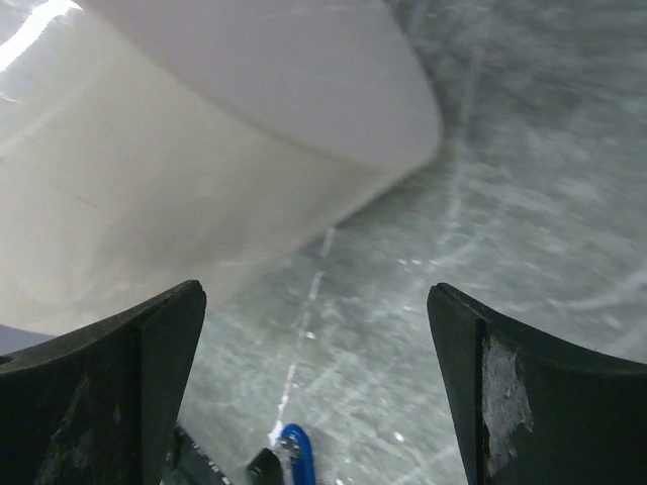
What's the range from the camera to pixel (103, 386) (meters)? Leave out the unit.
0.083

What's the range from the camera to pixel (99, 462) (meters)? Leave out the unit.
0.082

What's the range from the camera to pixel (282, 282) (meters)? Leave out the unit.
0.376

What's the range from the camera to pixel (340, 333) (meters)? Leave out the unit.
0.343

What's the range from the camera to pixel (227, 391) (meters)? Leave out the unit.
0.456

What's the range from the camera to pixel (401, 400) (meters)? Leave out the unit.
0.315

